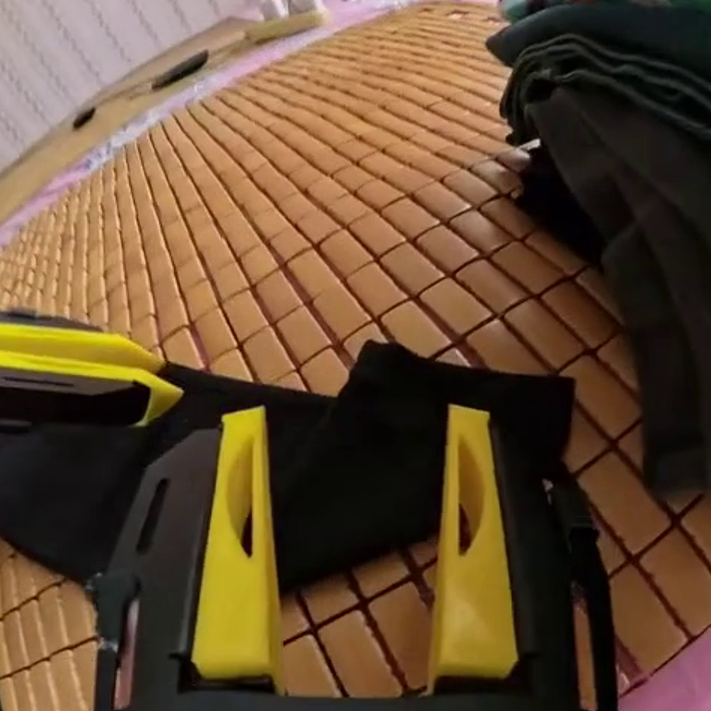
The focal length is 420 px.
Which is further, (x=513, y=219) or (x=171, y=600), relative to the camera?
(x=513, y=219)

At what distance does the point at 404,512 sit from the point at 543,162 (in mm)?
198

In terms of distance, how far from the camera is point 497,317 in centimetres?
18.6

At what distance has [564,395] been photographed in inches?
6.08

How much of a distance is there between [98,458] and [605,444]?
0.817 feet

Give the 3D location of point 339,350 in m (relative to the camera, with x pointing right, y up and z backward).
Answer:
(-0.008, 0.003, -0.201)

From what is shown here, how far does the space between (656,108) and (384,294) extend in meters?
0.15

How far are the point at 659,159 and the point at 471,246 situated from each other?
0.354ft

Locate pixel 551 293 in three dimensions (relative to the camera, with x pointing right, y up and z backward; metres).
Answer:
(0.091, 0.031, -0.185)

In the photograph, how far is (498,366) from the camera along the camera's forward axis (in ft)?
0.56

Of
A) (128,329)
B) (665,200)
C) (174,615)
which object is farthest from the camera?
(128,329)

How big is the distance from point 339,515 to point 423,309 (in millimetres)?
103

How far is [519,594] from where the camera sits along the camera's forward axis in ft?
0.20

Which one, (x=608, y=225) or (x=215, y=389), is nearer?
(x=608, y=225)

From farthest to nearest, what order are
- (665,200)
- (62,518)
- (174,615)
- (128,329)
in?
(128,329) → (62,518) → (665,200) → (174,615)

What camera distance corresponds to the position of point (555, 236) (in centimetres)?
20.4

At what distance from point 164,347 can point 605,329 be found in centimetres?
23.9

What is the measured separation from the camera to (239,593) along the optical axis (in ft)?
0.21

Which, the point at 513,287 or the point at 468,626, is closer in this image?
the point at 468,626

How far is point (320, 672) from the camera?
0.403 ft

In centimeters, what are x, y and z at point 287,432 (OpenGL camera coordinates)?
(-3.0, -3.3, -18.1)

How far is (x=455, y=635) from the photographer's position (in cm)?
5.7

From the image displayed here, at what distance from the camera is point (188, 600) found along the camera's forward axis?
0.06 metres
